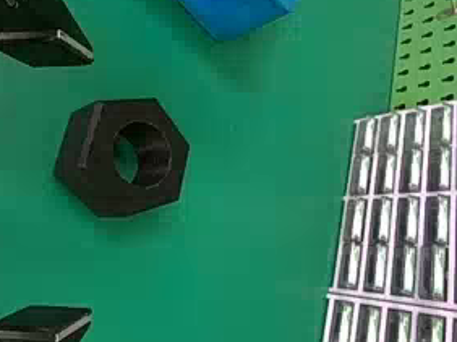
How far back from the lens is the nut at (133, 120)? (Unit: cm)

26.4

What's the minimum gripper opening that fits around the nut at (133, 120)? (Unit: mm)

97

